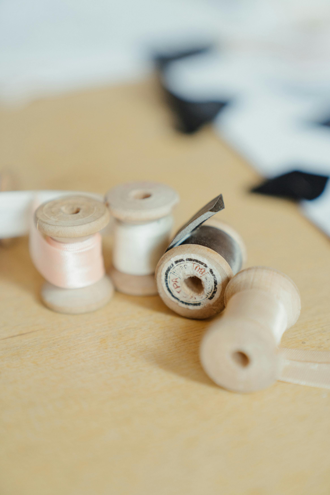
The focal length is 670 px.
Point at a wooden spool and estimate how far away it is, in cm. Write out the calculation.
Position in the image: (251, 330)
Edge pixels: (227, 387), (274, 270)
Span in pixels = √((274 - 227)² + (387 - 270)²) = 126 px
True span ≈ 4.4 cm
Distance from the camera = focal length · true span / span in pixels = 670 · 4.4 / 126 = 23.4 cm
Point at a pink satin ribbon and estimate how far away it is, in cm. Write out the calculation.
Position in the image: (67, 260)
Edge pixels: (30, 250), (104, 270)
Span in pixels = √((104 - 30)² + (270 - 250)²) = 77 px
True span ≈ 3.1 cm
Distance from the camera = focal length · true span / span in pixels = 670 · 3.1 / 77 = 27.0 cm
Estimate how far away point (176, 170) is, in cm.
40.8
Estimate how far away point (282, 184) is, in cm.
37.1
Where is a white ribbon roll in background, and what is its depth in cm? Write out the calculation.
Position in the image: (140, 245)
Edge pixels: (115, 267), (172, 217)
Span in pixels = √((172 - 115)² + (267 - 217)²) = 76 px
True span ≈ 3.1 cm
Distance from the camera = focal length · true span / span in pixels = 670 · 3.1 / 76 = 27.3 cm
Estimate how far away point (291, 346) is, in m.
0.26
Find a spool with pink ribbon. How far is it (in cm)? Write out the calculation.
Position in the image: (71, 254)
Edge pixels: (65, 197), (77, 313)
Span in pixels = √((77 - 65)² + (313 - 197)²) = 117 px
True span ≈ 4.7 cm
Distance from the camera = focal length · true span / span in pixels = 670 · 4.7 / 117 = 26.9 cm
